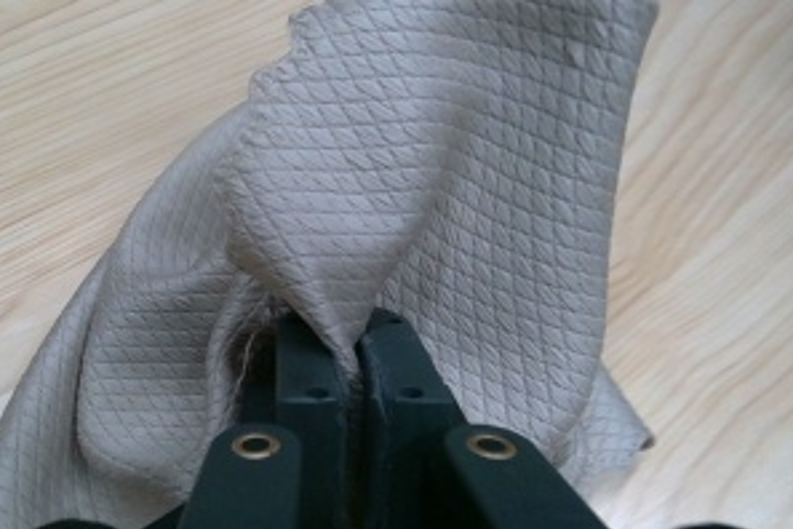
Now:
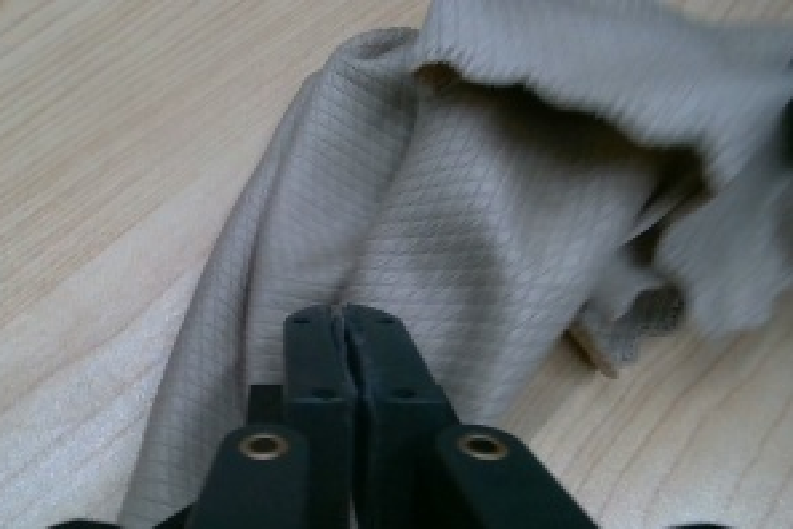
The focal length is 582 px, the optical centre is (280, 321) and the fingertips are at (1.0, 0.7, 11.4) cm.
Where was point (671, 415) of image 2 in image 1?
[736, 424]
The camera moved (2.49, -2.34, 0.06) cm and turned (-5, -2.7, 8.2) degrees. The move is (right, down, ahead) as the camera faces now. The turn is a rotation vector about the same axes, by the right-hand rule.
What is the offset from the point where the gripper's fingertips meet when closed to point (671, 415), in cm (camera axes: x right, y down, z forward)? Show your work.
Same point in image 1: (736, 424)
Lens distortion: small
With the camera's turn undone = (736, 424) rotated by (5, 2.7, -8.2) degrees = (785, 306)
Disparity in x = 785 − 671 = 114 px
Pixels from centre = 785 − 280 = 505 px
Depth = (focal length × move right − pixels from centre × move ahead) ÷ disparity = (582 × 2.49 − 505 × 0.06) ÷ 114 = (1449.18 − 30.3) ÷ 114 = 1418.88 ÷ 114 = 12.4 cm
Right of the camera = (x − centre x) × depth ÷ focal length = (671 − 280) × 12.4 ÷ 582 = 8.3 cm
Down from the camera = (y − centre y) × depth ÷ focal length = (415 − 321) × 12.4 ÷ 582 = 2.0 cm
Offset = (right, down, depth) − fingertips = (8.3, 2.0, 12.4) − (1.0, 0.7, 11.4) = (7.3, 1.3, 1.0) cm
If I closed now, would that point be between the fingertips? no
